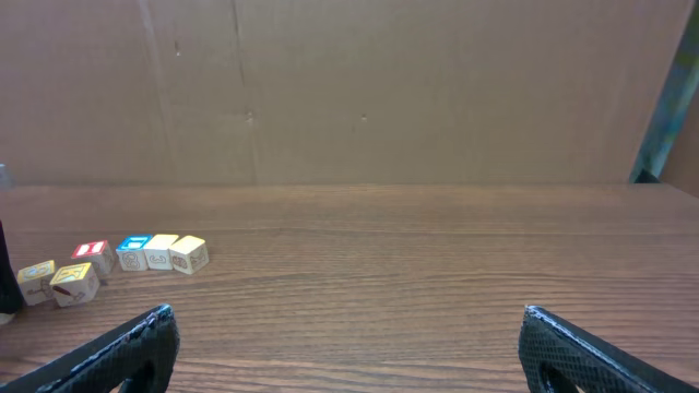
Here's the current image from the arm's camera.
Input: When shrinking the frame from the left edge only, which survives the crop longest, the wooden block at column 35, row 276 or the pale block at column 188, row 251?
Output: The pale block.
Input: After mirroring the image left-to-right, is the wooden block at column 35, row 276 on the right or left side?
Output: Right.
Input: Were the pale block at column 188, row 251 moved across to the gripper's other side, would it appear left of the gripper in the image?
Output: No.
